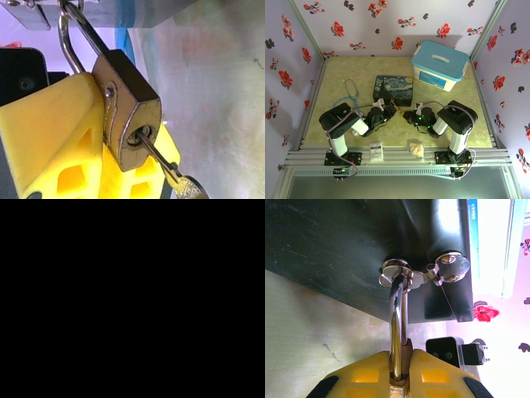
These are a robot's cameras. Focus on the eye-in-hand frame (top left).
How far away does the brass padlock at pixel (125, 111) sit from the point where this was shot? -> Looks like 99mm.
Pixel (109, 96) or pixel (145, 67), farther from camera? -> Pixel (145, 67) is further.
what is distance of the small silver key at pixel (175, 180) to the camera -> 101mm from the camera.
